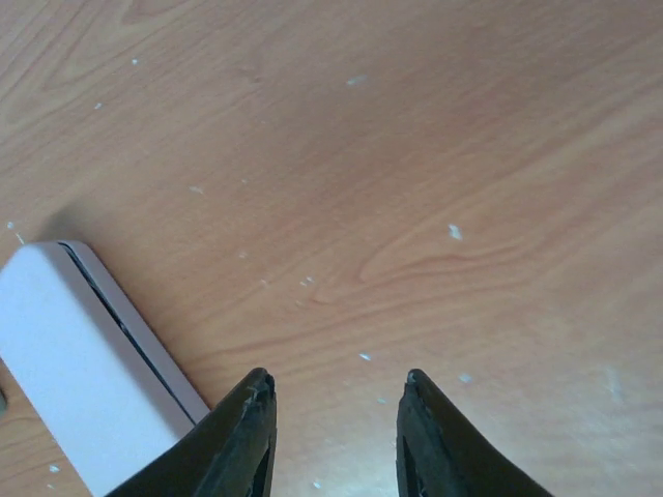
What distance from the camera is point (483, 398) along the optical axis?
0.187 metres

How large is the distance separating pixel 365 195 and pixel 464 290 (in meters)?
0.065

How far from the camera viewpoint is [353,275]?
0.661 ft

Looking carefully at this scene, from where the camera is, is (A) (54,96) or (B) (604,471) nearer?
(B) (604,471)

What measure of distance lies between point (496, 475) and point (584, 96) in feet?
0.571

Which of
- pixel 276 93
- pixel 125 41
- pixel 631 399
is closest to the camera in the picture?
pixel 631 399

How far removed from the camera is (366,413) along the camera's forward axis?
202 millimetres

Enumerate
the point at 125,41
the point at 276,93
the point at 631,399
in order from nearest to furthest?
1. the point at 631,399
2. the point at 276,93
3. the point at 125,41

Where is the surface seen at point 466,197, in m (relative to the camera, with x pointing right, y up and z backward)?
(0.062, 0.023, -0.186)

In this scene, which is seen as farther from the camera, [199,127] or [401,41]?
[199,127]

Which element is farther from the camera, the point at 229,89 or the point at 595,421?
the point at 229,89

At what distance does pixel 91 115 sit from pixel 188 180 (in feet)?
0.261

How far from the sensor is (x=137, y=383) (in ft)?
0.662

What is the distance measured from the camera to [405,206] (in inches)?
7.62

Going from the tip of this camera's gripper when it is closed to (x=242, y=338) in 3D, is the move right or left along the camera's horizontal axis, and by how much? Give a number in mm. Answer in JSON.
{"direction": "left", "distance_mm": 49}

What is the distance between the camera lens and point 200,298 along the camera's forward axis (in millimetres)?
226

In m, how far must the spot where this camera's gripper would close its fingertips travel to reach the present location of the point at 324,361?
0.115

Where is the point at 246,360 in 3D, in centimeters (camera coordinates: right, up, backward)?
(-4.6, -6.2, -22.0)

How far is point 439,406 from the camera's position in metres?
0.073

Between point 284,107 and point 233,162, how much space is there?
0.040m

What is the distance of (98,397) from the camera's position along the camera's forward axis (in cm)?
20.9

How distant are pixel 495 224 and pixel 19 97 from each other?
0.297 m

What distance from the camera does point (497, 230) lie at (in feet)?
0.599

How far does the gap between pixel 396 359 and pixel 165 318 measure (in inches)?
5.25

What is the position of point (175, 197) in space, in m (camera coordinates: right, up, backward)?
(-0.088, 0.028, -0.229)

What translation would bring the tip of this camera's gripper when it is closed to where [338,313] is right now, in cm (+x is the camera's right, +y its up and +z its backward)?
(0.2, -0.1, -10.9)

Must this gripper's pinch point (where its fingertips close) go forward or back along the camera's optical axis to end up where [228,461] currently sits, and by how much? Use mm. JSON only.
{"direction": "back", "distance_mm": 33}
